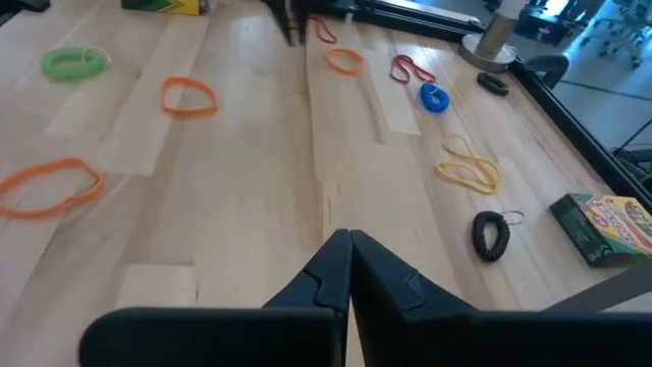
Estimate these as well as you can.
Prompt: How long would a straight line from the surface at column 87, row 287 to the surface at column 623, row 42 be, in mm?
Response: 5107

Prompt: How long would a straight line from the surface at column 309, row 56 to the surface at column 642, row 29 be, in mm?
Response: 4886

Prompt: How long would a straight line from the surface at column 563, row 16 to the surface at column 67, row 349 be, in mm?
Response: 4726

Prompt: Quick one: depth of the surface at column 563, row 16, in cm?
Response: 351.9

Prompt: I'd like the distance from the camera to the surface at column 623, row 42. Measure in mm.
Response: 3589

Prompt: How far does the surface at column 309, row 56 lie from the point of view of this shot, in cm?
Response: 45.9

